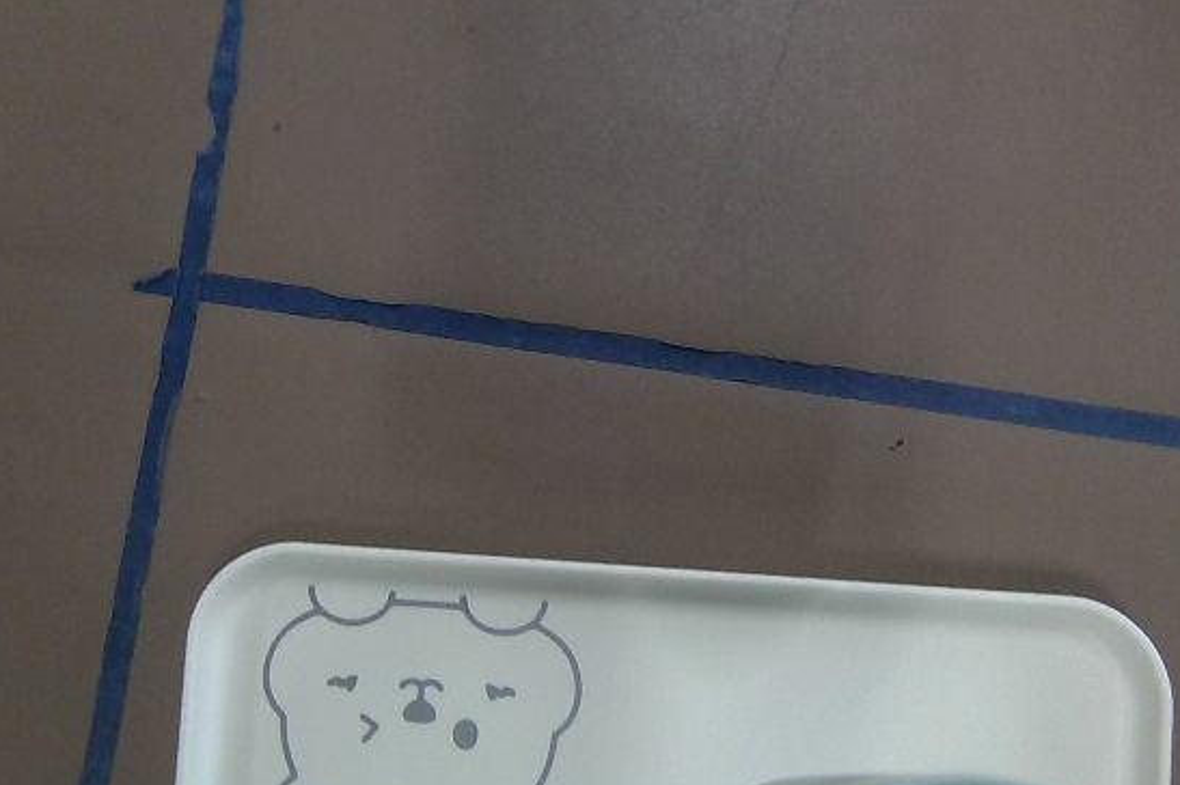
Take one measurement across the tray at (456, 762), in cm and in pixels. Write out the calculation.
True span: about 31.3 cm
Edges: (180, 761), (1168, 761)
Span in the image = 1168 - 180 = 988 px
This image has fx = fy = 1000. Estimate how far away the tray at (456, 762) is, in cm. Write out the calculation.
Distance = focal length * true span / span in the image = 1000 * 31.3 / 988 = 31.7 cm
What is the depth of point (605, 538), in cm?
32.6
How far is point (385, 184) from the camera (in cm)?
33.5
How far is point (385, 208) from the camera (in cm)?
33.5
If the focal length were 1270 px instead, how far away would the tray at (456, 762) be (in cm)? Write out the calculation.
Distance = focal length * true span / span in the image = 1270 * 31.3 / 988 = 40.2 cm
